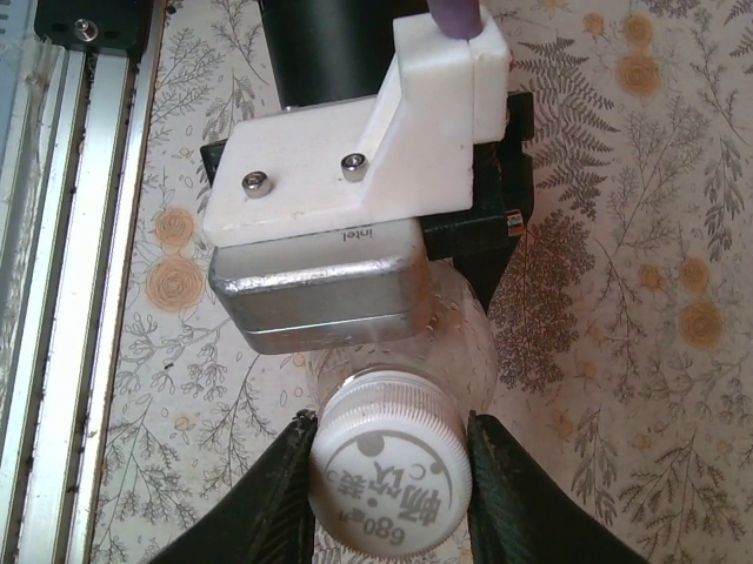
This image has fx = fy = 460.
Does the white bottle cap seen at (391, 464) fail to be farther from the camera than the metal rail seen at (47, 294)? yes
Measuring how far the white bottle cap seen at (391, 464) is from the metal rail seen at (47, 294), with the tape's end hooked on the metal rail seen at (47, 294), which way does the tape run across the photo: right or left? right
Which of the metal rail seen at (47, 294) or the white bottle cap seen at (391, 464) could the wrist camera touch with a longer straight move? the metal rail
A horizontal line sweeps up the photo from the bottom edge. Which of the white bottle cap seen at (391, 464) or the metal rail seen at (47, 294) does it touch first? the white bottle cap
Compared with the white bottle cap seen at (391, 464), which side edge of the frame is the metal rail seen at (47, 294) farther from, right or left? right
